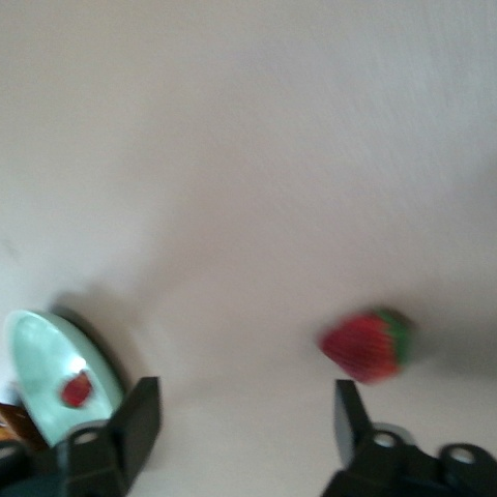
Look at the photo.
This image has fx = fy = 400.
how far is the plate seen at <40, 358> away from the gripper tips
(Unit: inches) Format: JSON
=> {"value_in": 15.5}
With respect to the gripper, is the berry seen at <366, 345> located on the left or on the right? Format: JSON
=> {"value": "right"}
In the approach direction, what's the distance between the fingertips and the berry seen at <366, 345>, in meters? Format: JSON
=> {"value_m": 0.026}
